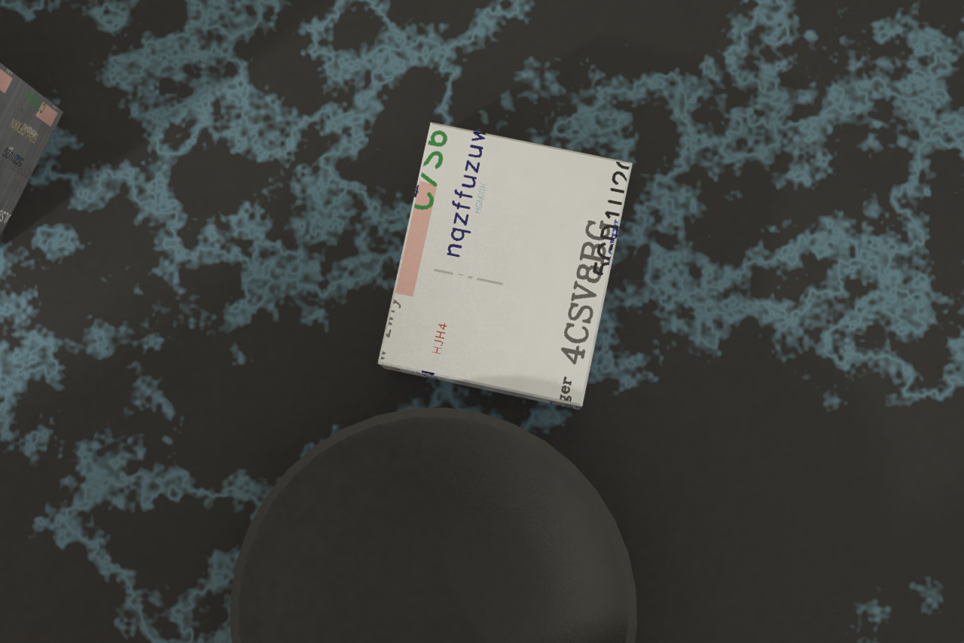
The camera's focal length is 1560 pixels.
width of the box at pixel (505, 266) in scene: 7.3 centimetres
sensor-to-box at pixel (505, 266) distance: 54.6 centimetres
